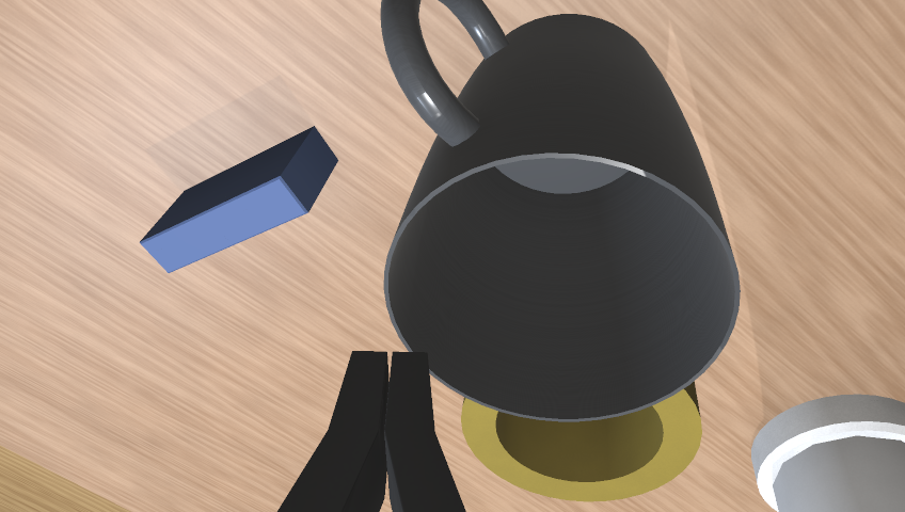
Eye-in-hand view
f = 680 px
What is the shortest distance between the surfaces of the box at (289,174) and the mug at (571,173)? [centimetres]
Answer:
about 5.8 cm
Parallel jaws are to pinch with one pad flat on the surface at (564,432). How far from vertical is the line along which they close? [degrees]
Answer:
about 90 deg
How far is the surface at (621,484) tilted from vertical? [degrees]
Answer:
about 90 deg
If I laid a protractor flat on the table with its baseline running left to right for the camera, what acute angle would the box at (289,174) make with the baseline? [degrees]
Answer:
about 29 deg
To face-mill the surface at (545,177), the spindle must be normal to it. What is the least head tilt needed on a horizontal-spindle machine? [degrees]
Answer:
about 90 deg
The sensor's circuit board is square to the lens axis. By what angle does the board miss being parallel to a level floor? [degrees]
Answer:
about 38 deg
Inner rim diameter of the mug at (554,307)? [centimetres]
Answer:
about 8.8 cm
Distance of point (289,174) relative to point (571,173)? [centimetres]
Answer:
about 11.4 cm
